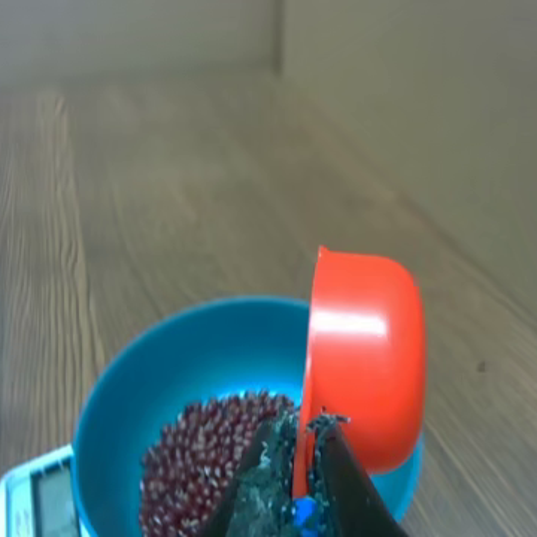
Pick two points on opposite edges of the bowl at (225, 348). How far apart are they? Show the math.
Real span ≈ 15.3 cm
Edge pixels: (73, 490), (299, 302)
Span in pixels = √((299 - 73)² + (490 - 302)²) = 294 px
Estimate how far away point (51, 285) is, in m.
0.45
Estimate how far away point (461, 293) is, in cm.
47.9
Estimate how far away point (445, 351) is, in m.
0.42
